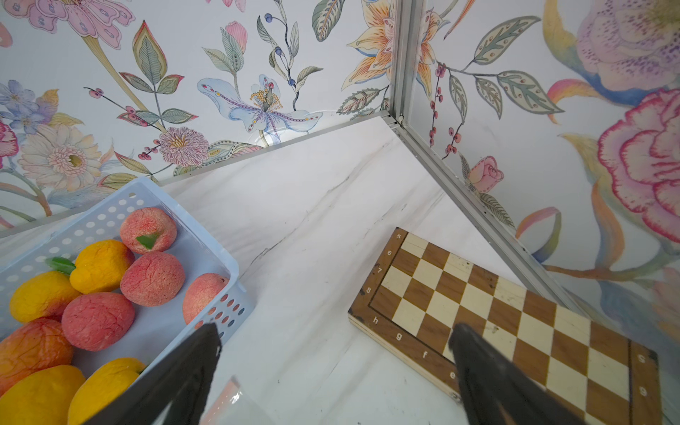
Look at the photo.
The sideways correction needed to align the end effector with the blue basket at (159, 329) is 21cm left.
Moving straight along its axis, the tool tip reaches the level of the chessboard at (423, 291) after 13cm.
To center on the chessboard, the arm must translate right.
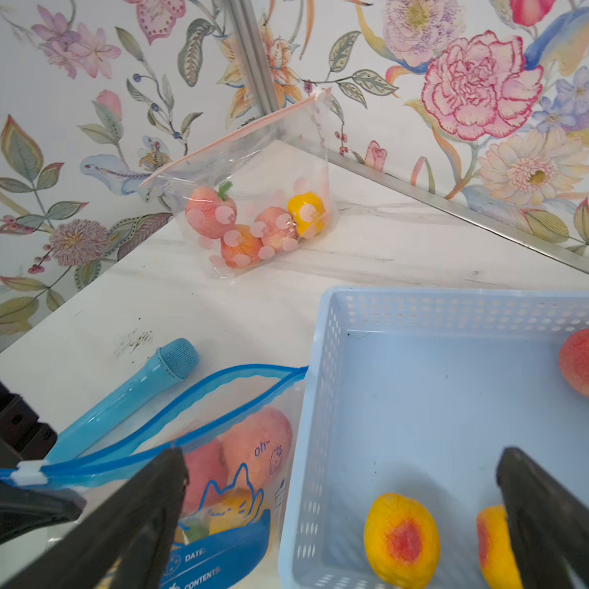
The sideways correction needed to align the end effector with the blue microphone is 20cm left.
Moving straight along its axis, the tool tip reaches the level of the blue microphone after 26cm.
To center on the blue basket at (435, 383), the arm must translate right.
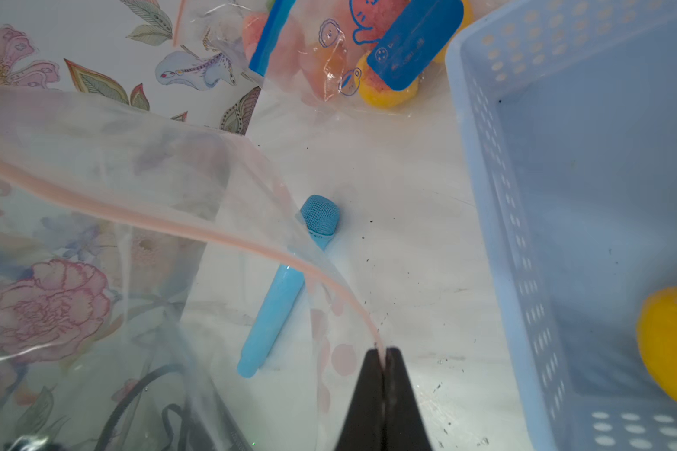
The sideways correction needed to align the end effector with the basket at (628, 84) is 18cm right.
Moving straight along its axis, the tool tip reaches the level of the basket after 17cm.
